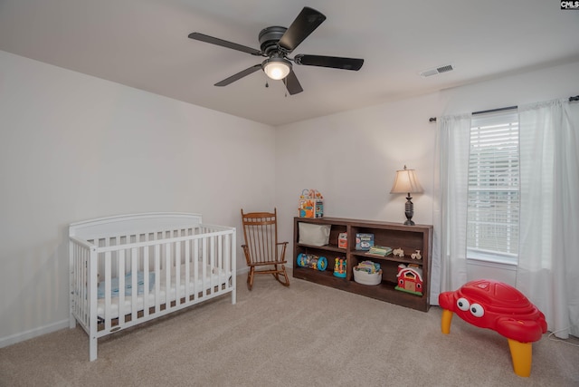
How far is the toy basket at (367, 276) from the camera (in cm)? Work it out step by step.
Endpoints: (353, 276), (381, 278)
Actual size ≈ 33.6 cm
Apparent size = sqrt((381 - 353)^2 + (278 - 276)^2) = 28 px
Focal length ≈ 260 px
Depth = focal length * actual size / apparent size = 260 * 33.6 / 28 = 312.0 cm
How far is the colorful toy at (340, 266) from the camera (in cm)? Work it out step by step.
Endpoints: (341, 257), (340, 278)
Actual size ≈ 26.7 cm
Apparent size = sqrt((341 - 340)^2 + (278 - 257)^2) = 21 px
Depth = focal length * actual size / apparent size = 260 * 26.7 / 21 = 330.6 cm
